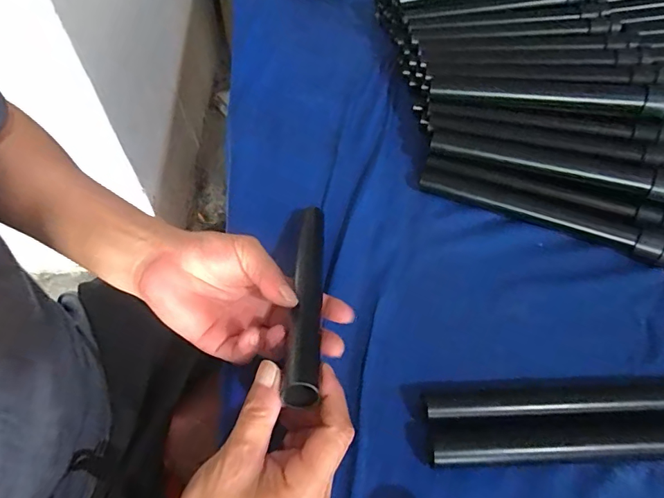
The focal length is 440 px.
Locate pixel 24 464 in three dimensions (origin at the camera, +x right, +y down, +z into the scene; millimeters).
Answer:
(-188, 132, 270)

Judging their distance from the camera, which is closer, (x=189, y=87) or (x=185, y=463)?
(x=185, y=463)

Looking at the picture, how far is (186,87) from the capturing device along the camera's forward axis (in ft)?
4.724

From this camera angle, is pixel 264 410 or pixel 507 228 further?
pixel 507 228

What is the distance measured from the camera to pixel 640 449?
32.0cm

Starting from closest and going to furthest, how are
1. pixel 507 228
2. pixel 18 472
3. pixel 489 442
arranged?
pixel 18 472 < pixel 489 442 < pixel 507 228

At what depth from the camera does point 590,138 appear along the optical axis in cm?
46.8

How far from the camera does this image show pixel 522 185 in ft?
1.535

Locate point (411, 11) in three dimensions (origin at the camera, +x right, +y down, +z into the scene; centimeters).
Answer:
(10.7, -32.1, 60.1)

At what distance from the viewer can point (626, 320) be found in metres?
0.393

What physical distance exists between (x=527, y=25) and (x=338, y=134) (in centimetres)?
27.2

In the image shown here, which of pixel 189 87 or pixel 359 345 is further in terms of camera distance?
pixel 189 87

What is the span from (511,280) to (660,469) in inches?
6.94

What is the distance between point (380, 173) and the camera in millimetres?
518

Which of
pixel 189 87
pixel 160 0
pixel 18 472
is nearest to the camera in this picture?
pixel 18 472

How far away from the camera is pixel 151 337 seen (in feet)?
1.633

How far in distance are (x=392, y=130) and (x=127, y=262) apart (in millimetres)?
360

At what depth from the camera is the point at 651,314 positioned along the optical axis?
1.297 ft

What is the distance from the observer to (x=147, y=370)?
471 mm

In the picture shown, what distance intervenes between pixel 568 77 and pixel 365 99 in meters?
0.237

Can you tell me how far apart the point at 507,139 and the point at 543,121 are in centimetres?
4.8

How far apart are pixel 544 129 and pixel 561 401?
0.944 feet

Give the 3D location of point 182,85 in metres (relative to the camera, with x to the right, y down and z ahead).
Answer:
(-0.475, -0.519, 1.407)
